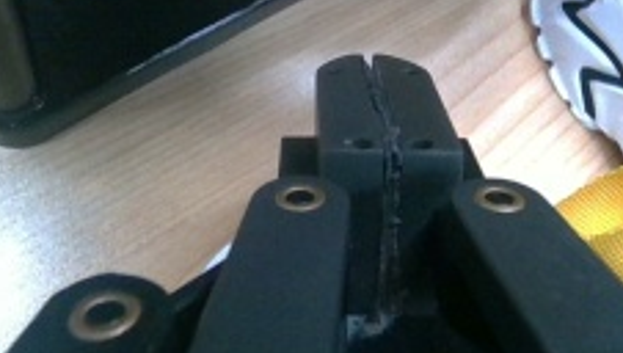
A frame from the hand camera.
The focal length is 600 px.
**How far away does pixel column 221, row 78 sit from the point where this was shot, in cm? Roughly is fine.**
Close to 19 cm.

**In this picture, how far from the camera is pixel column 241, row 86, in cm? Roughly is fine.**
Looks like 19 cm.

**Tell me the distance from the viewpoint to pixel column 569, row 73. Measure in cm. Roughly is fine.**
Around 22 cm.

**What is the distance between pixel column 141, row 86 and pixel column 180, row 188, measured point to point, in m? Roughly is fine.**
My estimate is 0.03 m.

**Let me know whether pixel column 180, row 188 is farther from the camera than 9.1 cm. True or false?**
true

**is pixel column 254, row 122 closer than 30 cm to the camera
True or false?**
true

